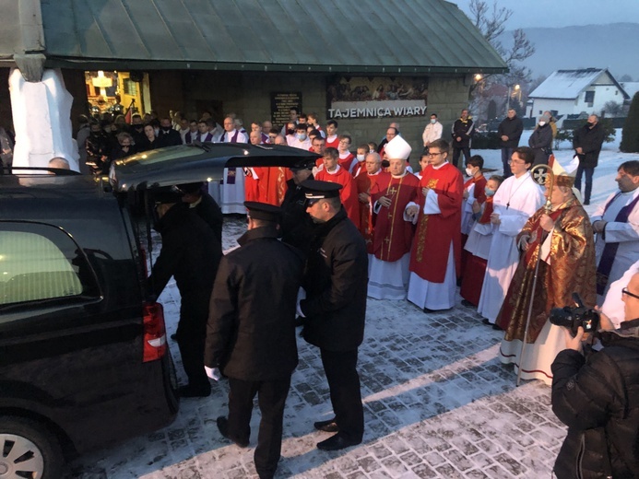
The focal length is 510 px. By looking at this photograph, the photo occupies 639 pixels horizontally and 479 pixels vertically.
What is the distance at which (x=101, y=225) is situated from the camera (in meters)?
3.11

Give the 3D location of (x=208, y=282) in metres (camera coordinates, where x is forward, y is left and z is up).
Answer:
(4.18, 0.91, -0.35)

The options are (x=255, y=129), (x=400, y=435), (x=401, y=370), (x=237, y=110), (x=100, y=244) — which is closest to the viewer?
(x=100, y=244)

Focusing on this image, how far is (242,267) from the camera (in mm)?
3100

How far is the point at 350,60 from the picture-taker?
12734 millimetres

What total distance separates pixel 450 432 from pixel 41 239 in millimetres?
3262

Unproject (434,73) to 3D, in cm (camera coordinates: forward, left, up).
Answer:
(1455, -330, 477)

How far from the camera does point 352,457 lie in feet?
12.3

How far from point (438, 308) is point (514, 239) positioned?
4.12 feet

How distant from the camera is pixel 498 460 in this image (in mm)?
3719

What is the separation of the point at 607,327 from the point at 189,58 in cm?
985

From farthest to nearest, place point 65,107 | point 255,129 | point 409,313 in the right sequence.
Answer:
1. point 255,129
2. point 65,107
3. point 409,313

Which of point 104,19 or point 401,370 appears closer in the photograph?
point 401,370

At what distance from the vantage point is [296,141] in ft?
37.3

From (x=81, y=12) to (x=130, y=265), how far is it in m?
9.11

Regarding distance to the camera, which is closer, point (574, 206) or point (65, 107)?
point (574, 206)

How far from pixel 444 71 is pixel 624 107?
63.8 metres

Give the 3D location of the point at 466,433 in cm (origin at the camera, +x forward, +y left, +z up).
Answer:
(402, -116, -154)

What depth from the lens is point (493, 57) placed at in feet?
52.0

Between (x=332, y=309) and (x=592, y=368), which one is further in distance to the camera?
(x=332, y=309)

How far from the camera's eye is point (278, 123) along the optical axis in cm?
1362

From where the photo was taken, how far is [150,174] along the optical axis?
3195 millimetres

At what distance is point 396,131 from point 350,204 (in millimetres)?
4576
